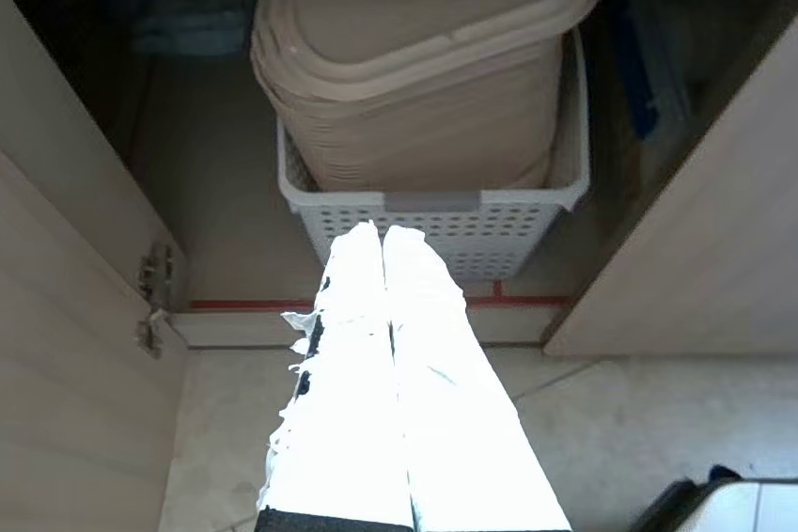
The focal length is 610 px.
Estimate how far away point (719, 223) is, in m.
0.397
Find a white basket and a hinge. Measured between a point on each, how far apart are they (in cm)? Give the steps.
White basket: at (485, 227), depth ~ 55.7 cm
Hinge: at (155, 274), depth ~ 60.6 cm
Gap in the image plane ~ 31.7 cm
Depth gap = 60.6 - 55.7 = 4.9 cm
Total distance = sqrt(gap in the image plane**2 + depth gap**2) = sqrt(31.7**2 + 4.9**2) = 32.1 cm
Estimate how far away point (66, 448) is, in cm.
46.3
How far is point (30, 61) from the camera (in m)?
0.407
